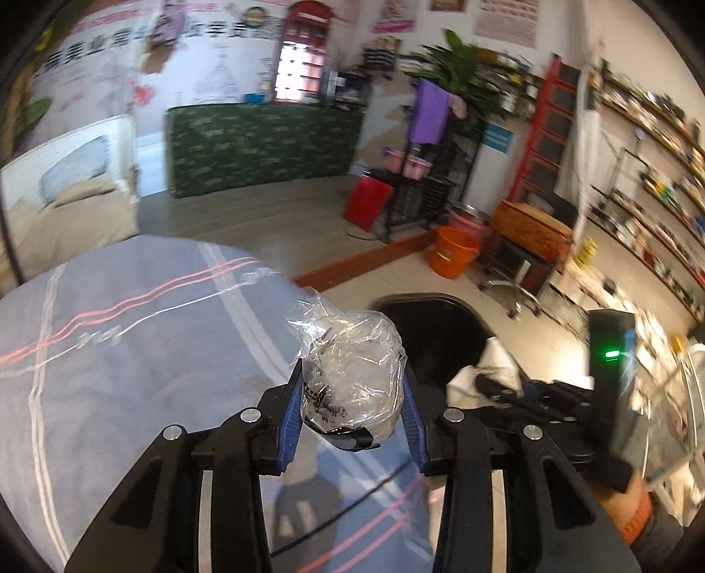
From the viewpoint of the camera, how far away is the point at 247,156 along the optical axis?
1839mm

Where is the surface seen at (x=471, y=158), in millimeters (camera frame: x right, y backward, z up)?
(950, -1855, 1123)

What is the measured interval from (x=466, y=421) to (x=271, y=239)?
144.8 cm

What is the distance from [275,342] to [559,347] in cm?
175.2

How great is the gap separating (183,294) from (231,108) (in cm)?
198.6

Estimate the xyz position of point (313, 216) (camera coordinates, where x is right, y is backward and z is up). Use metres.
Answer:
(-0.273, -1.715, 0.527)

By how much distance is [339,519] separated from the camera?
0.136m

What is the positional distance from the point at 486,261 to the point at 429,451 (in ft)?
6.949

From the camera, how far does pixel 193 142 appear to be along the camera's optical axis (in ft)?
4.842

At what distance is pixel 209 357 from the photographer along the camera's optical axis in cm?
23.6

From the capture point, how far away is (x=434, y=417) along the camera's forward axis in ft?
0.255

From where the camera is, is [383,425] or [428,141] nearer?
[383,425]

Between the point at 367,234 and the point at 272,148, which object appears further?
the point at 272,148

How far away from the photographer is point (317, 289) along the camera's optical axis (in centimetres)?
129.9

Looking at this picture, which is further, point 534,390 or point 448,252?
point 448,252

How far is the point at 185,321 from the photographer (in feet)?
0.858

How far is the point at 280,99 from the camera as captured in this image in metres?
1.998

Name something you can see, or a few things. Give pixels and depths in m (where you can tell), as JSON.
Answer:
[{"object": "grey striped bed cover", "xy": [132, 344], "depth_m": 0.219}, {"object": "bin", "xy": [436, 331], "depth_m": 0.477}, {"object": "crumpled clear plastic wrapper", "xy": [348, 375]}, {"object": "black rack", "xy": [432, 194], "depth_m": 1.823}, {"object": "stand", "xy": [529, 229], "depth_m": 1.242}, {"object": "green-covered counter", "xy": [260, 146], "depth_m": 1.864}]
